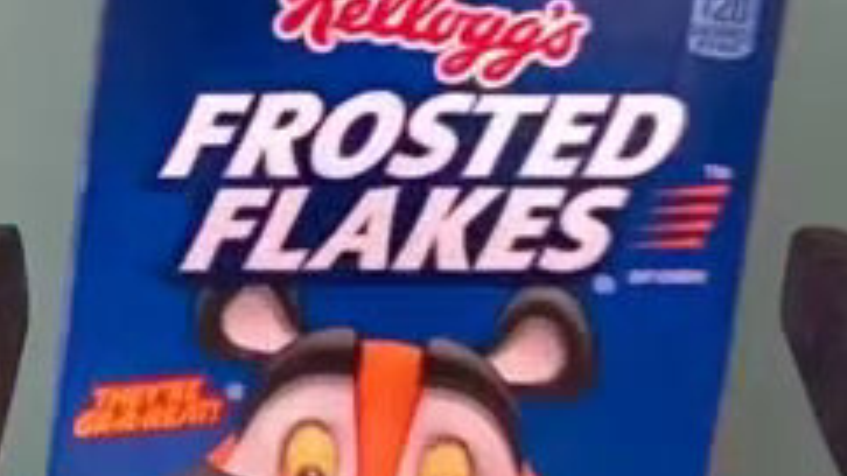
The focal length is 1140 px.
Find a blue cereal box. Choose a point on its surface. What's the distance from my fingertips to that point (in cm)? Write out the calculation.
Where the fingertips would meet: pixel (412, 277), depth ≈ 11.0 cm
Blue cereal box: pixel (432, 71), depth ≈ 11.3 cm
Ahead = object depth - fingertip depth = 11.3 - 11.0 = 0.3 cm
Right of the fingertips ≈ 0.2 cm
Down from the fingertips ≈ -2.0 cm
Straight-line distance = √(ahead² + right² + down²) = √(0.3² + 0.2² + (-2.0)²) = 2.0 cm
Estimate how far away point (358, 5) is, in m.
0.11
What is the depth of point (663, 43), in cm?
11.4
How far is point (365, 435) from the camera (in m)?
0.12
